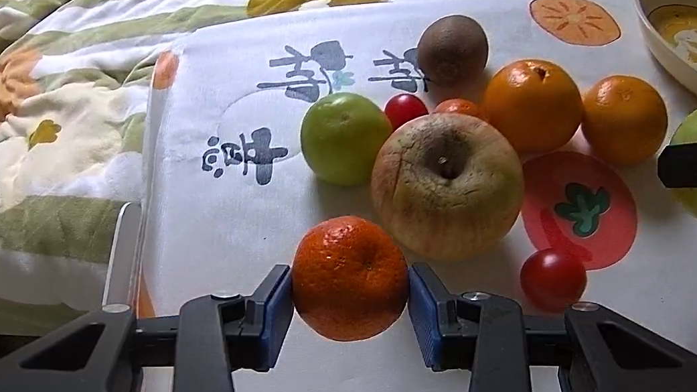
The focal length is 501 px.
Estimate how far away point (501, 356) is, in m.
0.08
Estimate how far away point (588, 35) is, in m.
0.38
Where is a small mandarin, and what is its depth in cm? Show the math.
Pixel: (349, 277)
Opposite edges: (345, 215), (353, 340)
Apparent span = sqrt((353 - 345)^2 + (340 - 215)^2) = 125 px
Actual span ≈ 3.6 cm
Distance from the camera = focal length * actual span / apparent span = 501 * 3.6 / 125 = 14.4 cm
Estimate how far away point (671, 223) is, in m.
0.25
